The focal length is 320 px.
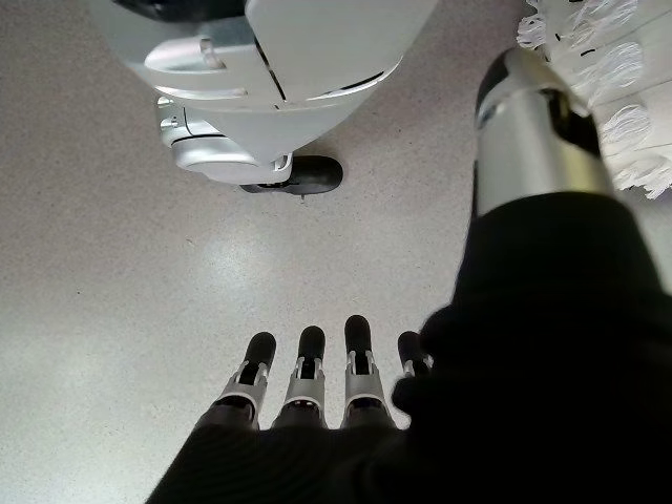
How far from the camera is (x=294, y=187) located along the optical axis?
59.3 centimetres

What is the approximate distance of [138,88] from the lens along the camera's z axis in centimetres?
59.4

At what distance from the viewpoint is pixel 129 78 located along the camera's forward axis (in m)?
0.59

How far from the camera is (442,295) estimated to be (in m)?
0.65

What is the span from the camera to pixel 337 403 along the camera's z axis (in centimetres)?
65.8

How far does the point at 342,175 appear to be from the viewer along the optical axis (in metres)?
0.62

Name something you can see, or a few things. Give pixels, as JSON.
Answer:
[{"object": "cushion", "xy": [614, 93]}]

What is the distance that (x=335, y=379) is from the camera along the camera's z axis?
65.3cm

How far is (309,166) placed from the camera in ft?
1.93
